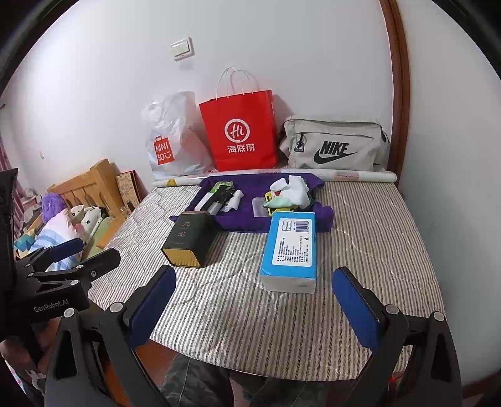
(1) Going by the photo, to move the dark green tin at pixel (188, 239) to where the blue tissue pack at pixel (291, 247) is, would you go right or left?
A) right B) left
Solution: A
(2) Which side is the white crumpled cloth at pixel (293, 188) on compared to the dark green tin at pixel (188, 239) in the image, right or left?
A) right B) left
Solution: A
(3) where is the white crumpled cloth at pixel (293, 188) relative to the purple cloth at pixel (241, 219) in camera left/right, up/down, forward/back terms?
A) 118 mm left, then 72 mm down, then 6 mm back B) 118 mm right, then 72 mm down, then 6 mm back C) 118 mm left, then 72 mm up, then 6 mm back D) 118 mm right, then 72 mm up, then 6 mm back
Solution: D
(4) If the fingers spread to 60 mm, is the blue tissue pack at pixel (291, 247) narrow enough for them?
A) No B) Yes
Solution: A
